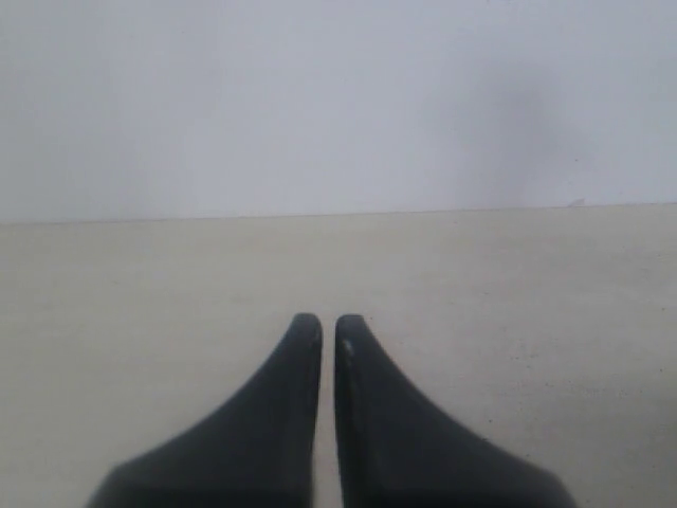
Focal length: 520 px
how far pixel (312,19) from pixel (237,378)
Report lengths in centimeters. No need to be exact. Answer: 36 centimeters
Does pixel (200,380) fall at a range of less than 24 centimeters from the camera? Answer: no
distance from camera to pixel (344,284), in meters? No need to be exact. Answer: 0.51 meters
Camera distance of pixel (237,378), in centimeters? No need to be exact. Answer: 39 centimeters
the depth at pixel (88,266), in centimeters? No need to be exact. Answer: 55 centimeters
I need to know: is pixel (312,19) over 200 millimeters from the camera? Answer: yes
